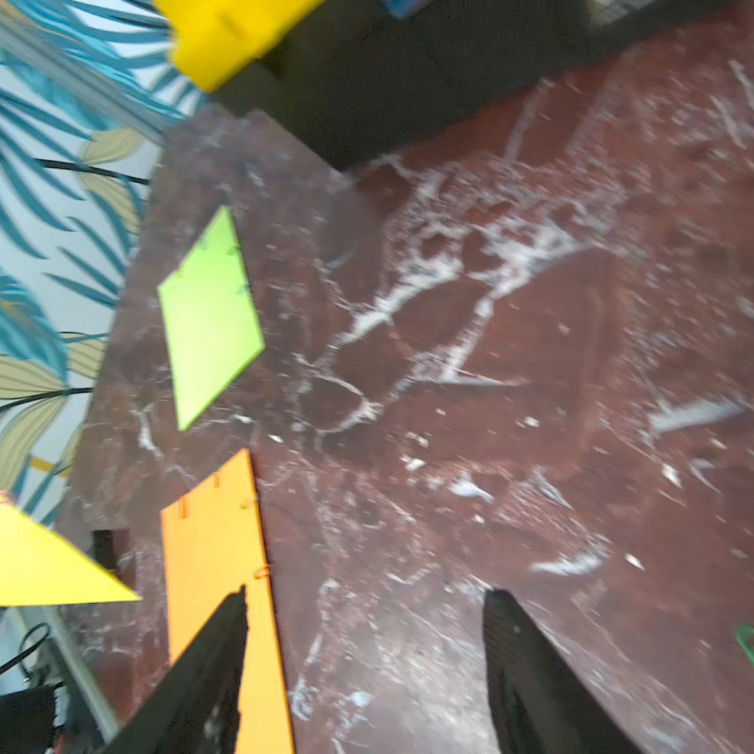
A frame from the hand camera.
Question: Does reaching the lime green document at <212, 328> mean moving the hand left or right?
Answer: Left.

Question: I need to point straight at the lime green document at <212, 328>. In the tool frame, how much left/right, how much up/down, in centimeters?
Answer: The gripper should go 17.2 cm left and 8.4 cm down.

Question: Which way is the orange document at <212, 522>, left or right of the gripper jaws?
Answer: Confirmed: left.

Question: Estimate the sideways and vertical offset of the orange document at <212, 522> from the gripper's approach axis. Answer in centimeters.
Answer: To center the orange document at <212, 522> on the tool axis, the gripper moves 14.3 cm left and 20.6 cm down.

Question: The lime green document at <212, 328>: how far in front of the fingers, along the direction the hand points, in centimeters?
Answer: About 38.0 cm along the axis.

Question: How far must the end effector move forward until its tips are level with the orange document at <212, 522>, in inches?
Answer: About 9.1 in.

